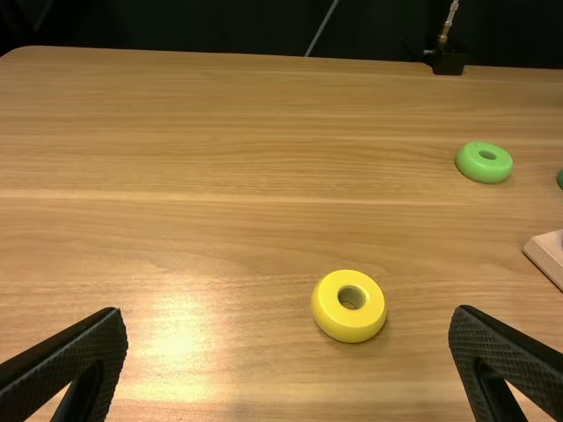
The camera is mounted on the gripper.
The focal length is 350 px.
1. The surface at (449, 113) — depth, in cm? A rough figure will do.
45cm or so.
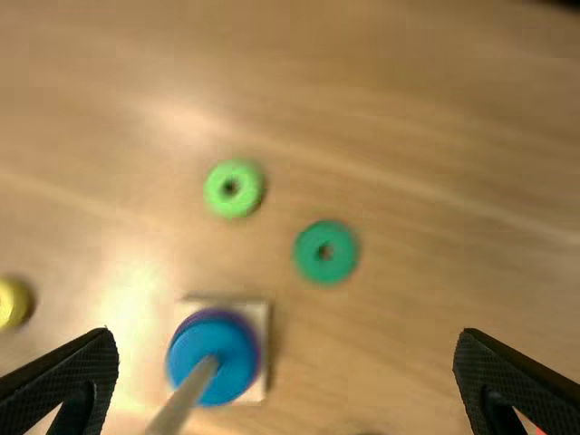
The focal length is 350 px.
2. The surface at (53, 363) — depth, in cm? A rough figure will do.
7cm or so.
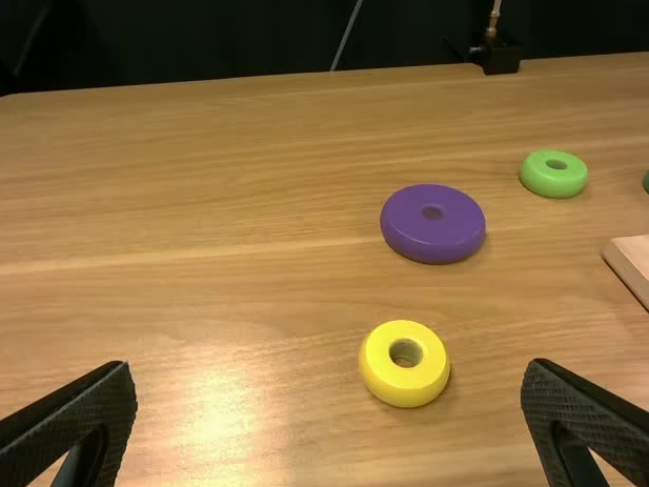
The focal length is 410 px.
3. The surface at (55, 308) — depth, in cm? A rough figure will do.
28cm or so.
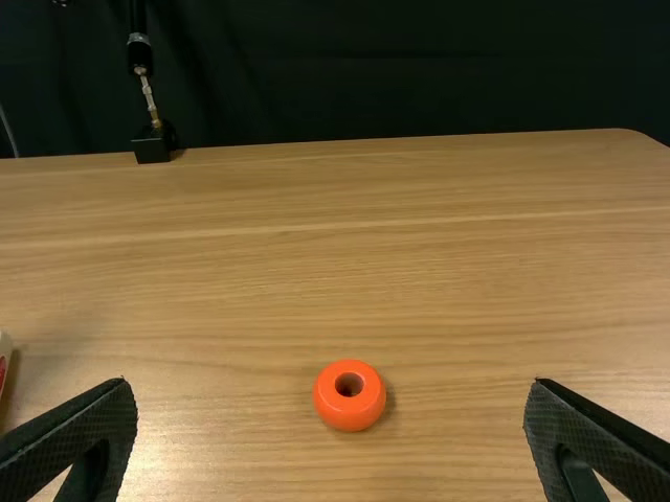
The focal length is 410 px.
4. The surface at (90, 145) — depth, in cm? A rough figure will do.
71cm or so.
